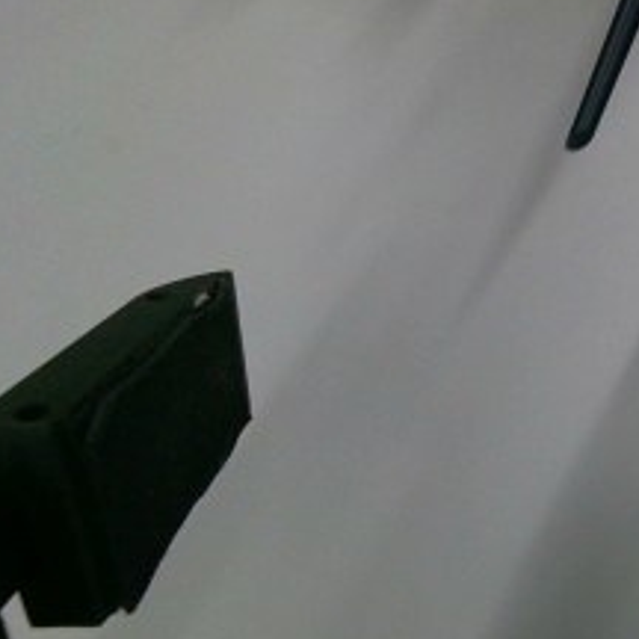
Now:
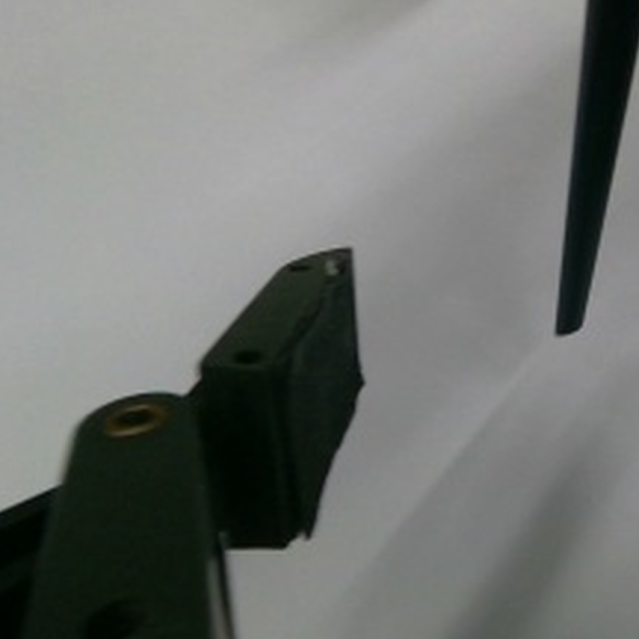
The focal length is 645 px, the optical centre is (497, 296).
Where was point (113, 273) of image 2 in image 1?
[281, 242]
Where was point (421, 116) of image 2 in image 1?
[471, 75]
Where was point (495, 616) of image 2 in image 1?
[602, 416]
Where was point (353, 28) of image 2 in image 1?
[399, 12]
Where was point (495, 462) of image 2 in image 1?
[582, 320]
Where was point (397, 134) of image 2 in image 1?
[456, 94]
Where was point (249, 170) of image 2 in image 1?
[353, 146]
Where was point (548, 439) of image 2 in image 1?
[617, 297]
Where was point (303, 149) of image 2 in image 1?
[388, 122]
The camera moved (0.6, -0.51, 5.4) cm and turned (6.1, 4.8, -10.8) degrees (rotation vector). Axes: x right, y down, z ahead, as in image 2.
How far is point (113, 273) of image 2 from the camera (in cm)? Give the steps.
In image 1: (281, 242)
Lens distortion: small
With the camera's turn undone = (281, 242) rotated by (-6.1, -4.8, 10.8) degrees = (229, 264)
Parallax in x = 229 - 113 = 116 px
Pixels from centre = 229 - 497 = -268 px
Depth = (focal length * move right - pixels from centre * move ahead) / parallax = (645 * 0.6 - (-268) * 5.4) / 116 = (387 - (-1447.2)) / 116 = 1834.2 / 116 = 15.8 cm
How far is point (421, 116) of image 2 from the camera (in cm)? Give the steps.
In image 1: (471, 75)
Lens distortion: small
With the camera's turn undone = (471, 75) rotated by (-6.1, -4.8, 10.8) degrees = (453, 142)
Parallax in x = 453 - 421 = 32 px
Pixels from centre = 453 - 497 = -44 px
Depth = (focal length * move right - pixels from centre * move ahead) / parallax = (645 * 0.6 - (-44) * 5.4) / 32 = (387 - (-237.6)) / 32 = 624.6 / 32 = 19.5 cm
